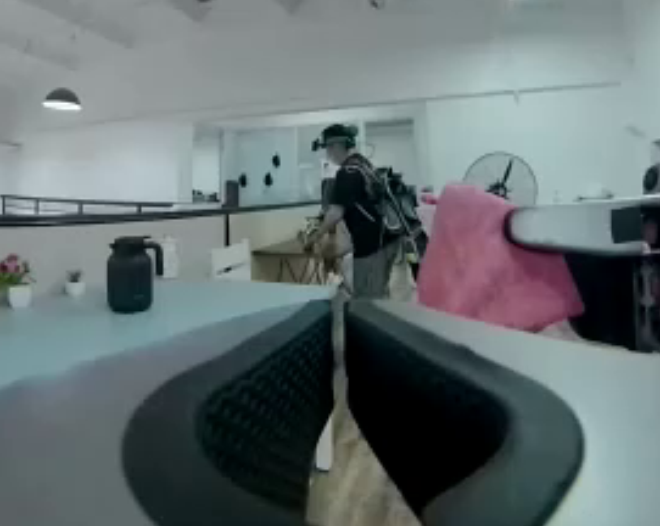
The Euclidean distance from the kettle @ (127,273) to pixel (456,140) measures 3.70m.
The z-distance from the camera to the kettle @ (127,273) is 1.04m.
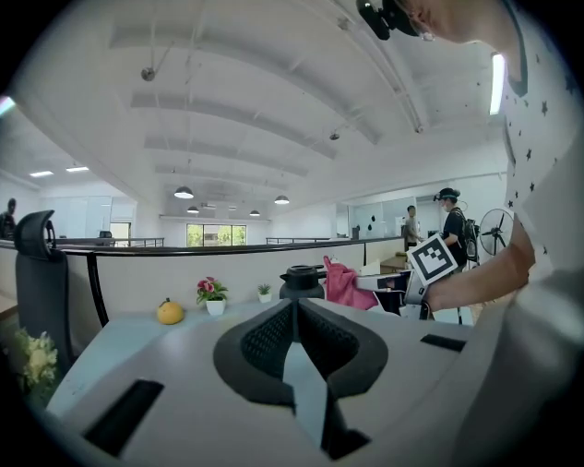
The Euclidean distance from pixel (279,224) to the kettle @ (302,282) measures 5.76m.
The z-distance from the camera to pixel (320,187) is 4.87m.
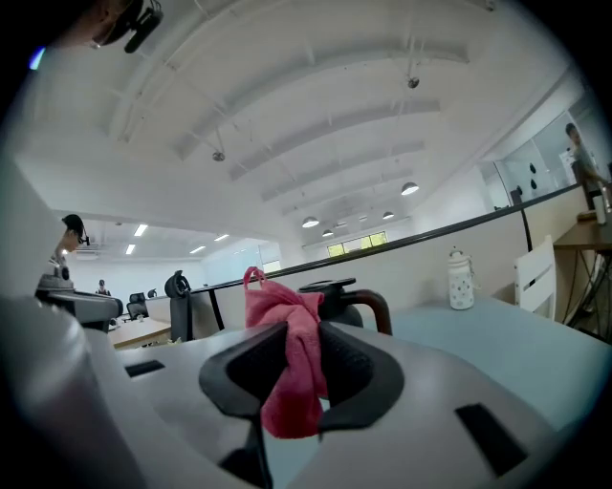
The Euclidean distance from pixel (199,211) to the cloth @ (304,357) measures 3.70m.
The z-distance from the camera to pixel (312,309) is 0.11m.
